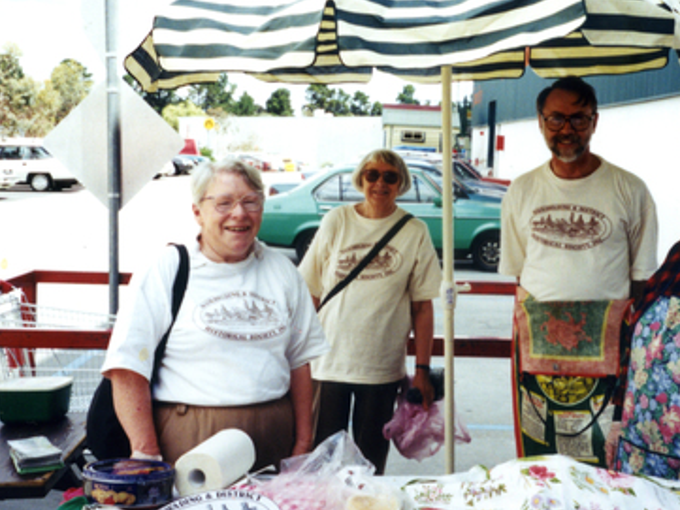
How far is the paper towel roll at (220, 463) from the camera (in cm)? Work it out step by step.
Edges: (176, 491), (252, 441)
Physical size ≈ 26.9 cm
Size in pixels = √((252 − 176)² + (491 − 441)²) = 91 px
Focal length ≈ 750 px
Distance = focal length × physical size ÷ size in pixels = 750 × 26.9 ÷ 91 = 221.7 cm
